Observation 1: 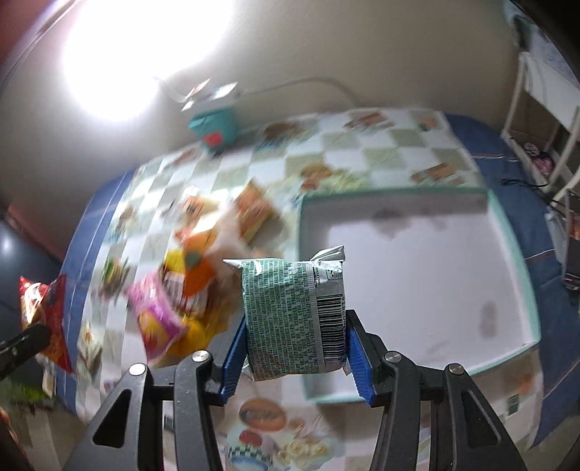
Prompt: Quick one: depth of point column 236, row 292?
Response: 27.3 cm

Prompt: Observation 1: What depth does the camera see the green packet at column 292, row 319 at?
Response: 10.5 cm

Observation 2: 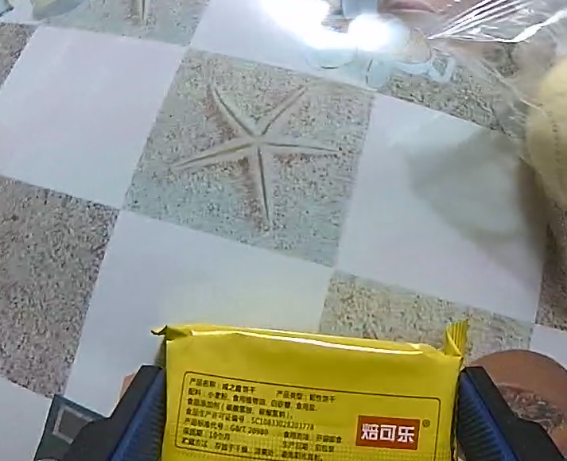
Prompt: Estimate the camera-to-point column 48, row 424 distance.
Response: 12.7 cm

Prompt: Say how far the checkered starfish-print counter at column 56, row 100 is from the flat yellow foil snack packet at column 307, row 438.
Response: 13.6 cm

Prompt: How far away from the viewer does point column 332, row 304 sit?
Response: 13.9 cm

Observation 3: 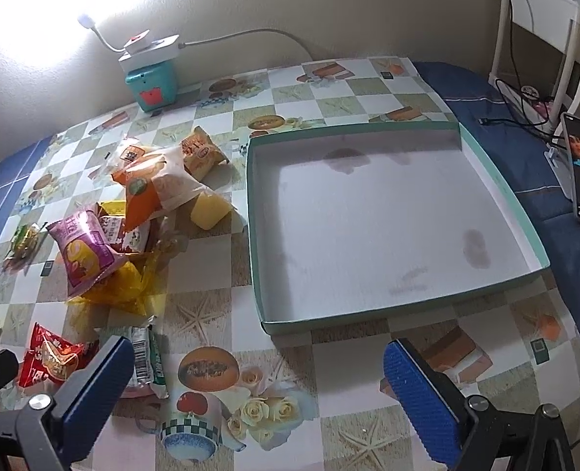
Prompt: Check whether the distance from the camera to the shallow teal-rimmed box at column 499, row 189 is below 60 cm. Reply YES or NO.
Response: YES

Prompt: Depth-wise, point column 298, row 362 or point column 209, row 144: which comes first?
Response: point column 298, row 362

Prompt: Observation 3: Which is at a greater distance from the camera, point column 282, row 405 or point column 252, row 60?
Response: point column 252, row 60

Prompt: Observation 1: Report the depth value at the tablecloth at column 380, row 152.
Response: 33.7 cm

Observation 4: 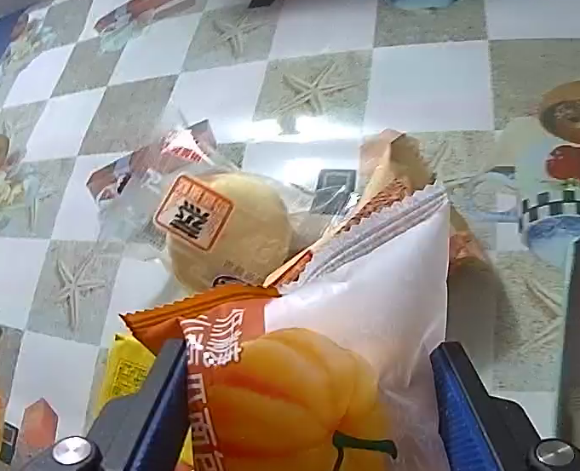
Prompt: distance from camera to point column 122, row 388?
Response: 23.8 cm

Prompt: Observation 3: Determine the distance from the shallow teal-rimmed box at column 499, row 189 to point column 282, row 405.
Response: 33.5 cm

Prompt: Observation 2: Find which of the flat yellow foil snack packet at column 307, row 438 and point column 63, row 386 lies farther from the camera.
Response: point column 63, row 386

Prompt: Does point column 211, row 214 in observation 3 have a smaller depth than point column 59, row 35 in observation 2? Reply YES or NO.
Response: NO

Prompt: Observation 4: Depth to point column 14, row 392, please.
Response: 28.5 cm

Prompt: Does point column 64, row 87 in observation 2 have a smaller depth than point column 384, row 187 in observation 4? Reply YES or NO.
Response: YES

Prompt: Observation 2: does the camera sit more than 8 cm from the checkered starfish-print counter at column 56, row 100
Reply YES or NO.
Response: YES

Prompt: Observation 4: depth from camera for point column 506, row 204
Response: 22.8 cm

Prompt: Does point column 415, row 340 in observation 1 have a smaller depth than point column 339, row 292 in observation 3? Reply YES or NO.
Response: YES

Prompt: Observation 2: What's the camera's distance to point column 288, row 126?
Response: 15.4 cm

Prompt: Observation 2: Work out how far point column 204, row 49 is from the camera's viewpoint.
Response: 16.1 cm

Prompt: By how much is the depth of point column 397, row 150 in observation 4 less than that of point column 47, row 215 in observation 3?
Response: 15.5 cm

